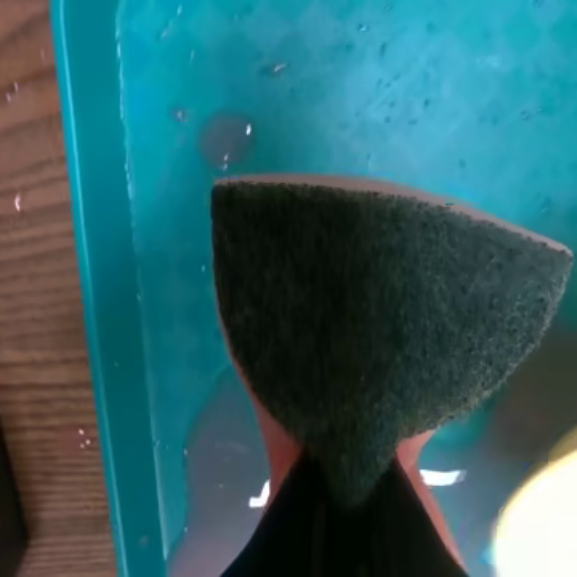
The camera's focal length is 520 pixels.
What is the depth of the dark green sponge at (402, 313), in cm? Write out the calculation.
Actual size ≈ 4.6 cm
Endpoints: (294, 181), (476, 403)
Apparent size = sqrt((476 - 294)^2 + (403 - 181)^2) = 287 px
Distance from the camera = focal length * actual size / apparent size = 520 * 4.6 / 287 = 8.3 cm
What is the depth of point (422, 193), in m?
0.191
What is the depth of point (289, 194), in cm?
8.2
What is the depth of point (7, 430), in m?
0.201
